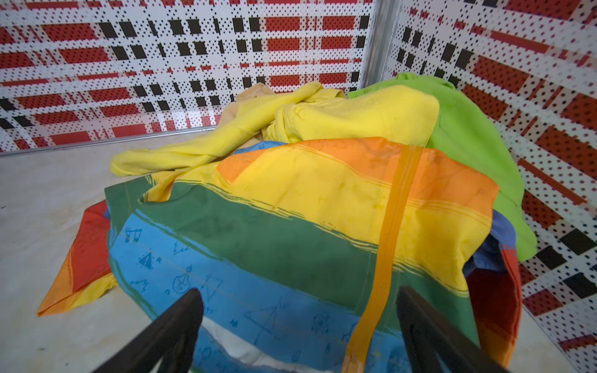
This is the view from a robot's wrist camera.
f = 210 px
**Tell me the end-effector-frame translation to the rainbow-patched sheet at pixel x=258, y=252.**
34 mm left; 39 mm down; 69 mm forward

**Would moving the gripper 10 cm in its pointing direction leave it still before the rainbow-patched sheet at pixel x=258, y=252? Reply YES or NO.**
NO

